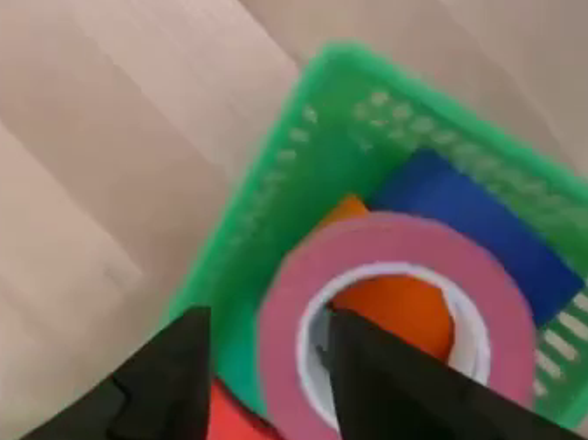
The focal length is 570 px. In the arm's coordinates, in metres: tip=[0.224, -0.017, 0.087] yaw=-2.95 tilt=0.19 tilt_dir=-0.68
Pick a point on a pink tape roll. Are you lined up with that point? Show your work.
Pink tape roll: pixel (400, 248)
Where the gripper would land: (285, 250)
Offset right in the picture: about 0.026 m
Offset up in the picture: about 0.013 m
Picture right, in the arm's axes = (cos(yaw), sin(yaw)) = (cos(-2.95), sin(-2.95)) = (-0.982, -0.190)
Picture up, in the arm's axes = (-sin(yaw), cos(yaw)) = (0.190, -0.982)
Move = offset right * picture right + offset up * picture up = 0.026 * (-0.982, -0.190) + 0.013 * (0.190, -0.982) = (-0.023, -0.018) m
Target = tip + move = (0.224, -0.017) + (-0.023, -0.018) = (0.201, -0.035) m
Distance to move = sqrt((-0.023)^2 + (-0.018)^2) = 0.029 m
Lined up (within 0.02 m)? 0.029 >= 0.02, so no
